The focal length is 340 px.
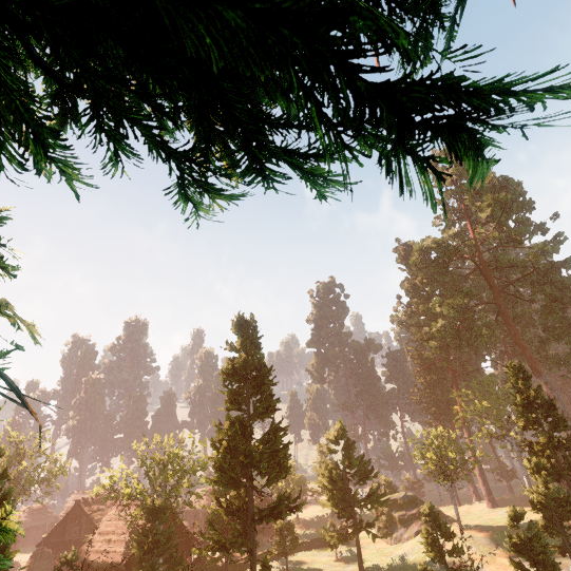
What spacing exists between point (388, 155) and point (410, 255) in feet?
205

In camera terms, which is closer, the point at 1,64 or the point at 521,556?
the point at 1,64

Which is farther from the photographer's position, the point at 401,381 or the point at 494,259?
the point at 401,381

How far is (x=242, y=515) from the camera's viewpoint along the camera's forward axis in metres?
27.2

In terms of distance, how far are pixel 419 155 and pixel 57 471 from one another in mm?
55602

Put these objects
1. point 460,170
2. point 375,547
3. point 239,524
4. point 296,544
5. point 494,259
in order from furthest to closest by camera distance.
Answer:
point 460,170
point 494,259
point 375,547
point 296,544
point 239,524

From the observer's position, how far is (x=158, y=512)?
28043 millimetres

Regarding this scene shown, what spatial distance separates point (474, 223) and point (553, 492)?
1653 inches

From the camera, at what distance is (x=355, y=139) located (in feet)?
7.95

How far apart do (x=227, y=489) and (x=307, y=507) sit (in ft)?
185

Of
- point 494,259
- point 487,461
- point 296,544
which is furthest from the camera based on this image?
point 487,461

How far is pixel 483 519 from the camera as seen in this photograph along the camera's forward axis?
138 feet

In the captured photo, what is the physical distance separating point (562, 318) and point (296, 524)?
50509mm

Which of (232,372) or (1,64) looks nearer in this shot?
(1,64)

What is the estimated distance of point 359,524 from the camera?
104ft

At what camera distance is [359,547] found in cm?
3308

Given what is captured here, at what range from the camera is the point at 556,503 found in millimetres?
26183

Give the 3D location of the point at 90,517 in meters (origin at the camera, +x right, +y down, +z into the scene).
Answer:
(-26.13, 31.03, 44.52)

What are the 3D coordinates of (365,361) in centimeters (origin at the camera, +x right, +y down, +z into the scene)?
(1878, 1789, 7982)

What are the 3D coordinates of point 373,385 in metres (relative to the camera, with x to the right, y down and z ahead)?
(19.75, 22.71, 76.84)

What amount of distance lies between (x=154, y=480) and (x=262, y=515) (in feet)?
37.5

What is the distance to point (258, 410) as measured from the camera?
28158 millimetres

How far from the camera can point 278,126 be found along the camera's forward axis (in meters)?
2.23
